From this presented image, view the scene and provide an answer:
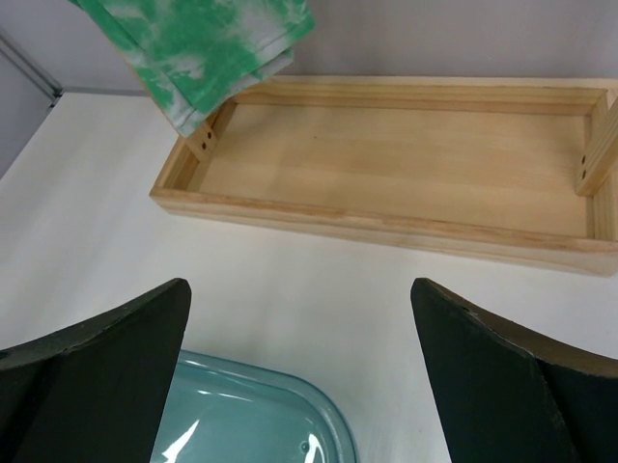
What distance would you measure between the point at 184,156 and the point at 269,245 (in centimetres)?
19.7

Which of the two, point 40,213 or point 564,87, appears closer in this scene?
point 564,87

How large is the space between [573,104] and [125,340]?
57.1 centimetres

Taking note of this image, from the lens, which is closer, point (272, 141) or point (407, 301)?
point (407, 301)

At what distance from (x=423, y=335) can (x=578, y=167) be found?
16.97 inches

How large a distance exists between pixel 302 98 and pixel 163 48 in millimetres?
295

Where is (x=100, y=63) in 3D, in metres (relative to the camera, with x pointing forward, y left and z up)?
(0.718, 0.399, 0.330)

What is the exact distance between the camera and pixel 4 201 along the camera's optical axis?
26.64 inches

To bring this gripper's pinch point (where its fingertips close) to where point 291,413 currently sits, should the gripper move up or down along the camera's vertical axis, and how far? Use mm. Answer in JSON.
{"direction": "down", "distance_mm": 170}

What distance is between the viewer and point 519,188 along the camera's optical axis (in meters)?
0.459

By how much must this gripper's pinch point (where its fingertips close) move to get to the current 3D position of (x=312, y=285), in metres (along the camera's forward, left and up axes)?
(0.320, -0.008, -0.042)

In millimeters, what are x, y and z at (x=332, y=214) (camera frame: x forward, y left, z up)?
(448, -28, 24)

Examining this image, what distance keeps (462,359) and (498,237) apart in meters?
0.330

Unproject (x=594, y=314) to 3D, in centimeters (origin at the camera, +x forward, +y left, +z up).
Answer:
(38.4, -29.3, -8.2)

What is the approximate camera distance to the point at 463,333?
10.3 cm

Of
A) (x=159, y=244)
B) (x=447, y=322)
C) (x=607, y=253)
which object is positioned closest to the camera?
(x=447, y=322)

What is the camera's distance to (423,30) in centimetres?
47.8

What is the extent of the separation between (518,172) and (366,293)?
0.244 meters

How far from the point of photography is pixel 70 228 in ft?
1.996

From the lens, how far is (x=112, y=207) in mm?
607

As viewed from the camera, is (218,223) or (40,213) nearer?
(218,223)

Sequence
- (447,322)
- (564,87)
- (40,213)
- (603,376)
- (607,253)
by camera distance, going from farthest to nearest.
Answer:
(40,213) > (564,87) > (607,253) > (447,322) > (603,376)

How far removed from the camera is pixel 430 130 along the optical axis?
20.75 inches

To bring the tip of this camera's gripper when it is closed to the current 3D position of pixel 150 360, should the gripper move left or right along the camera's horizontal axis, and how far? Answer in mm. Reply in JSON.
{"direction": "left", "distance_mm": 43}

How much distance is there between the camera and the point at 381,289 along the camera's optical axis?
446mm

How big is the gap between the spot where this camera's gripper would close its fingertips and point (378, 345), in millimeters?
299

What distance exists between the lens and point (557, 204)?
439 mm
